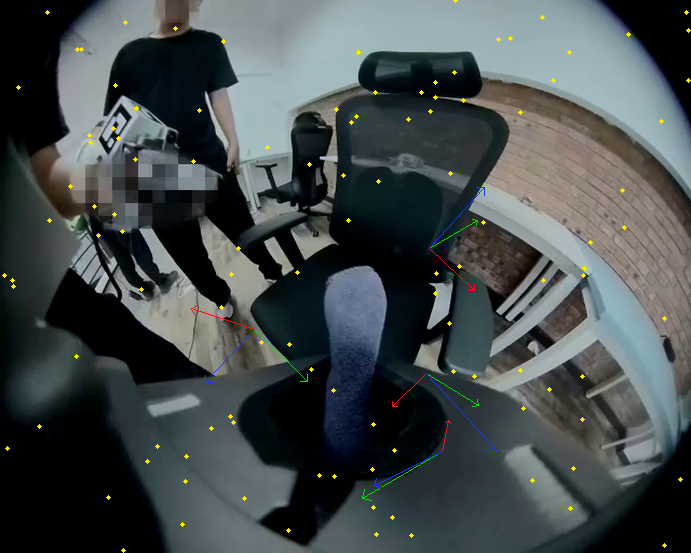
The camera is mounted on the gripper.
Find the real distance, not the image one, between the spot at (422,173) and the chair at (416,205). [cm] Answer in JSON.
{"answer_cm": 9.4}
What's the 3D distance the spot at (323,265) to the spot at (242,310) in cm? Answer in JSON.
{"answer_cm": 77.9}
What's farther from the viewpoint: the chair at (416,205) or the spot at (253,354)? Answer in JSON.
{"answer": "spot at (253,354)"}
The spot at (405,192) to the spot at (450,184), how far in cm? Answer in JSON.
{"answer_cm": 12.9}
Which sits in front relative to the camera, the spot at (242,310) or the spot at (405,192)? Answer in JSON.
{"answer": "spot at (405,192)"}
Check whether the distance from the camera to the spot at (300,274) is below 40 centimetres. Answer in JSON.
{"answer": false}
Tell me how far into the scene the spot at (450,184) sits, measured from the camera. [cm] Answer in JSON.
{"answer_cm": 35.4}
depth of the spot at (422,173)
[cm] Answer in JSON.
{"answer_cm": 38.4}
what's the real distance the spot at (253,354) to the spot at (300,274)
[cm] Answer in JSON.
{"answer_cm": 61.8}
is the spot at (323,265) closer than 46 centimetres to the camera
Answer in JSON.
{"answer": false}
